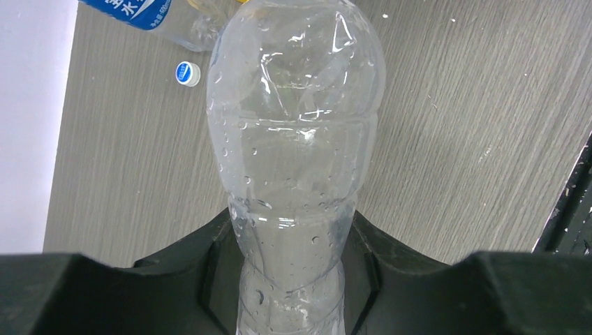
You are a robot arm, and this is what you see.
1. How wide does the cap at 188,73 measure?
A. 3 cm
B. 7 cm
A. 3 cm
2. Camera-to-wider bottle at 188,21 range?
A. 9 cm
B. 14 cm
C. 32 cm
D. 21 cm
C. 32 cm
